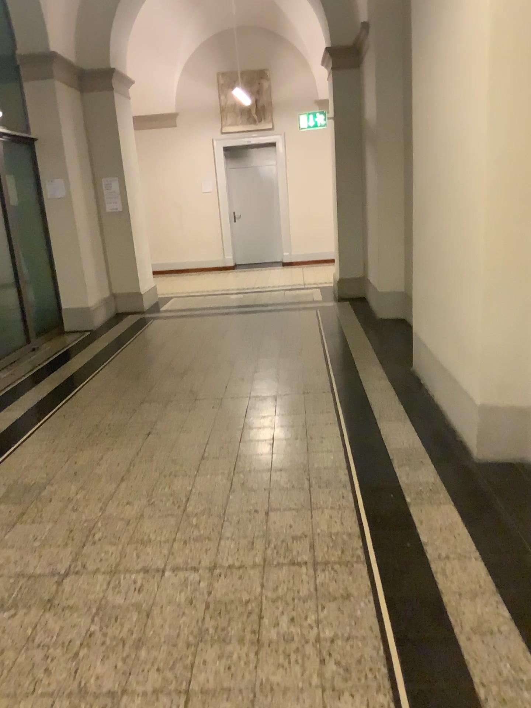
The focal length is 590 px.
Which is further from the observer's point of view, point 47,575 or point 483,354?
point 483,354

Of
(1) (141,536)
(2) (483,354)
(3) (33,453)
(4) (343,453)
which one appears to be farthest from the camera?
(3) (33,453)

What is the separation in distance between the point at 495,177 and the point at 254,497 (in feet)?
6.12

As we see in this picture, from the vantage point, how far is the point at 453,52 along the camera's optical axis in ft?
9.84

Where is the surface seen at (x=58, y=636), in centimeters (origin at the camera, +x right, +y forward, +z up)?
(-71, 204, -100)

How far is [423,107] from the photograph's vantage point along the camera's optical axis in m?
3.81

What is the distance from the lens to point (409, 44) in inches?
165

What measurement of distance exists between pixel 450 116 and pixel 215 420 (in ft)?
7.51

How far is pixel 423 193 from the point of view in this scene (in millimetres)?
3959

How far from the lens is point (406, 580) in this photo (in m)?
2.18

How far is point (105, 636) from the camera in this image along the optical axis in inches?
79.3

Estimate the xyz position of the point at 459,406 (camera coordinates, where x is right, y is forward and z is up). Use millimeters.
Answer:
(1125, 3393, -348)

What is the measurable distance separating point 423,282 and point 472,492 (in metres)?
1.81

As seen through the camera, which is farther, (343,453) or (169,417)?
(169,417)

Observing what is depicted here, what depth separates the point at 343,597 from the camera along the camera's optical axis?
2.12 m

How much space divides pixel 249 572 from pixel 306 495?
633mm

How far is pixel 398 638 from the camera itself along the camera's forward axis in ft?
6.23

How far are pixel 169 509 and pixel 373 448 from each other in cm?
120

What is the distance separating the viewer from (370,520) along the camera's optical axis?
2.60 m

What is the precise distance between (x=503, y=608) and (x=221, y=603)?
982 mm

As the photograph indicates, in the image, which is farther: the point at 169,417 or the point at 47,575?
the point at 169,417

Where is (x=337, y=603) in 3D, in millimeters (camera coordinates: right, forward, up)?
(260, 2088, -912)

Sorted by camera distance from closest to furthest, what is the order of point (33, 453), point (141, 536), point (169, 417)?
point (141, 536) → point (33, 453) → point (169, 417)
